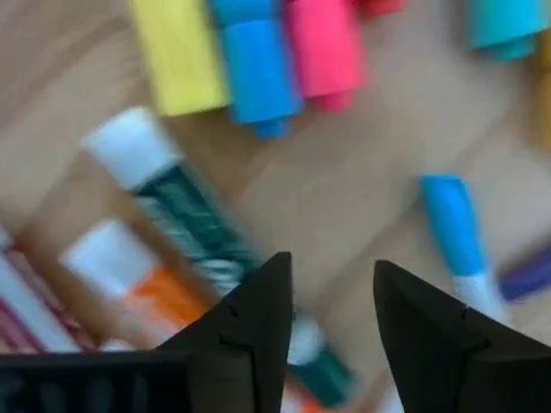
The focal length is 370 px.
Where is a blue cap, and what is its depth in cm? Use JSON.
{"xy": [448, 201], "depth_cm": 12.1}
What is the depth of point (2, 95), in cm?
10.2
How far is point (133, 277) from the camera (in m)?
0.113
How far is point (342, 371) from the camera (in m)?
0.140
